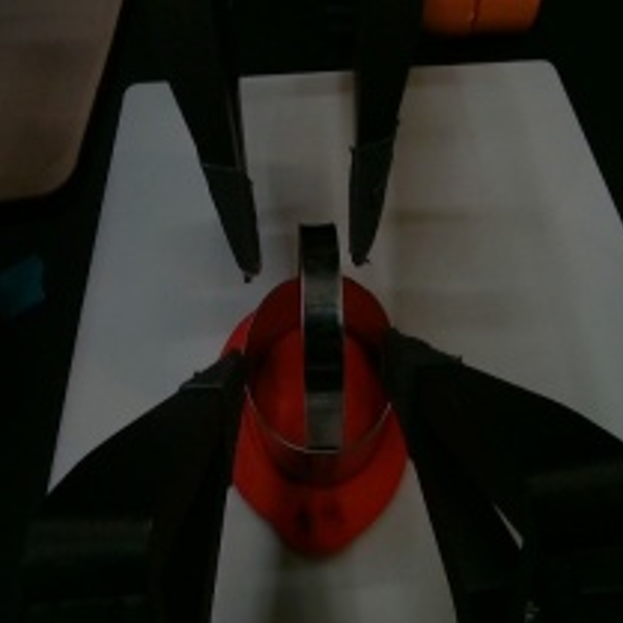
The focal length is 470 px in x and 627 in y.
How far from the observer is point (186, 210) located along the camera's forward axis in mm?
235

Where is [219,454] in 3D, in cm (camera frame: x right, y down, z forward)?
(-2.3, 2.7, 11.9)

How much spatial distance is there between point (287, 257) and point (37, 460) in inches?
4.87

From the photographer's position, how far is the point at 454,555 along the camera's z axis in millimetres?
107

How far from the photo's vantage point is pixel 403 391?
0.13 metres

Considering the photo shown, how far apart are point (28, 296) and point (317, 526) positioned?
0.519 feet

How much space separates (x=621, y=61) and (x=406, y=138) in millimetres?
151

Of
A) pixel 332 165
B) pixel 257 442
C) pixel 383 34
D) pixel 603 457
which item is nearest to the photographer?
pixel 603 457

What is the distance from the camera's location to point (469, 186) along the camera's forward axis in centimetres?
24.0

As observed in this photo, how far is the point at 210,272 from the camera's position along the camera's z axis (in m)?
0.22

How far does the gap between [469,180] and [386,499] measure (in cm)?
13.6

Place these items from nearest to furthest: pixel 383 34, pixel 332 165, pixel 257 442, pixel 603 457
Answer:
pixel 603 457 → pixel 383 34 → pixel 257 442 → pixel 332 165

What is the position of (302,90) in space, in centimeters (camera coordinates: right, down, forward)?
(-0.5, -9.8, 27.2)

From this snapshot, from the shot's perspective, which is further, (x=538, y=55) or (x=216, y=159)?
(x=538, y=55)

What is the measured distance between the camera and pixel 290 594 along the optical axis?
0.17 meters

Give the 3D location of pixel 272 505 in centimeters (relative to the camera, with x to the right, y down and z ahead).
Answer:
(-1.4, 5.2, 16.8)

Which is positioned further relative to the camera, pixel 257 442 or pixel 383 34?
pixel 257 442

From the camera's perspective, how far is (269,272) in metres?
0.22

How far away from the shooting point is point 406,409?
129 millimetres

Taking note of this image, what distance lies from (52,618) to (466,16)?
292 mm

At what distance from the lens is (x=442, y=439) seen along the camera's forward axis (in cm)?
10.6

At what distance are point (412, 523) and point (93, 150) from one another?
220 millimetres
